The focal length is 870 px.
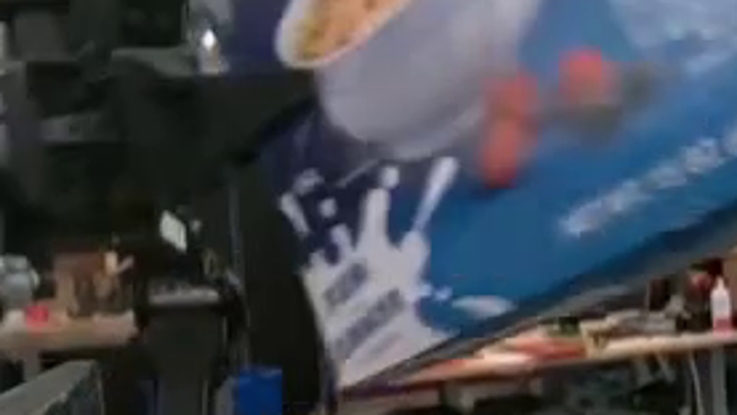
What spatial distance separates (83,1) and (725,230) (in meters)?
0.296

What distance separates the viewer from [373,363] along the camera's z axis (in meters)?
0.295

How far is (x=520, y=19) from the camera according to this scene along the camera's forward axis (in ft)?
0.850

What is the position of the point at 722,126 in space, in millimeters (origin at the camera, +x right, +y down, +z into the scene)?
(90, -20, 224)

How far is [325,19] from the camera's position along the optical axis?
0.304m

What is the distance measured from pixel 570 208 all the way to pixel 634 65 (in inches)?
1.69

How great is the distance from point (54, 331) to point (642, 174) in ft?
8.488

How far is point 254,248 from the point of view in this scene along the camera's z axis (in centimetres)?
415.1

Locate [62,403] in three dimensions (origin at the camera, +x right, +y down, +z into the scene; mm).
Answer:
(-34, 21, 91)

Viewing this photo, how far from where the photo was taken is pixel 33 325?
2629mm

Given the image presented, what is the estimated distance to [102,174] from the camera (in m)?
0.341

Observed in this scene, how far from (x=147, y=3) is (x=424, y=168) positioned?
7.31 inches

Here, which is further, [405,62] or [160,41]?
[160,41]

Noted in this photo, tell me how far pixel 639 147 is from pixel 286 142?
0.132 metres

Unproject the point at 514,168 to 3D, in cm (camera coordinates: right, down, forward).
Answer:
(4.3, -1.1, 26.0)

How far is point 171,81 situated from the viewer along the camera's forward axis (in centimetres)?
33.8

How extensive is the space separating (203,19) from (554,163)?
161 millimetres

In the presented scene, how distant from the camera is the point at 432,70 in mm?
278

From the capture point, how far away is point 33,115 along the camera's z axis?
333 millimetres
